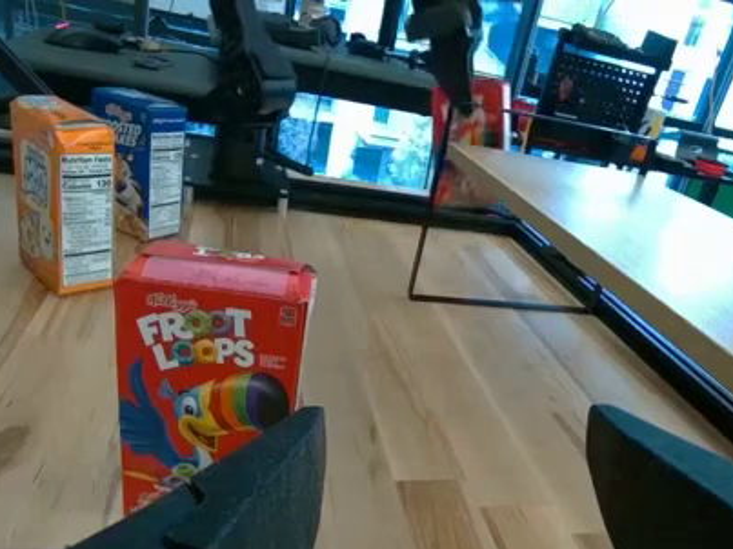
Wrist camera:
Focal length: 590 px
Look at the orange box at (x=62, y=142): is the red box at (x=211, y=306) to its left or its right in the photo?
A. right
B. left
Answer: A
The red box at (x=211, y=306) is the goal; which way does the blue cereal box at (x=148, y=119) move relative to the camera: farther or closer?
A. farther
B. closer
Answer: B
For the orange box at (x=62, y=142) to reach the red box at (x=211, y=306), which depth direction relative to the camera is needed: farther or closer?
A. closer
B. farther
Answer: A
Toward the red box at (x=211, y=306) in the image: is the blue cereal box at (x=148, y=119) moved up or down?
A. down
B. up
Answer: A
In the picture, does the path from the red box at (x=211, y=306) to the orange box at (x=62, y=142) go down or up?
A. down
B. up
Answer: B
